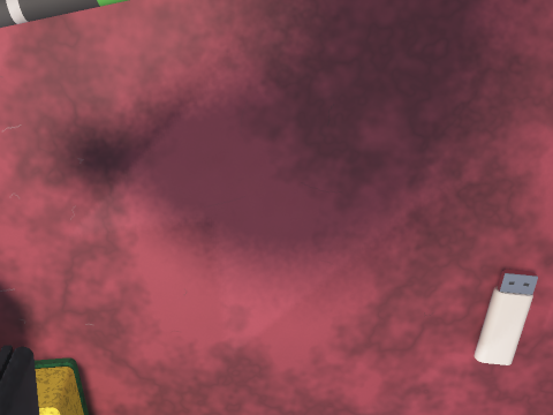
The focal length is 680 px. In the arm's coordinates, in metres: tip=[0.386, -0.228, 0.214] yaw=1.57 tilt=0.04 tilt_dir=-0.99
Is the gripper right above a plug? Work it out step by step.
Plug: pixel (506, 317)
Where the gripper would land: (130, 124)
Gap right in the picture ≈ 0.161 m
Gap up in the picture ≈ -0.081 m
Picture right, in the arm's axes = (cos(yaw), sin(yaw)) = (cos(1.57), sin(1.57)) = (0.001, 1.000)
Picture up, in the arm's axes = (-sin(yaw), cos(yaw)) = (-1.000, 0.001)
Move = gap right × picture right + gap up × picture up = 0.161 × (0.001, 1.000) + (-0.081) × (-1.000, 0.001) = (0.081, 0.161) m
Target = tip + move = (0.386, -0.228) + (0.081, 0.161) = (0.467, -0.067) m
Distance to move = √(0.081² + 0.161²) = 0.180 m
Lined up (within 0.02 m)? 0.180 ≥ 0.02, so no
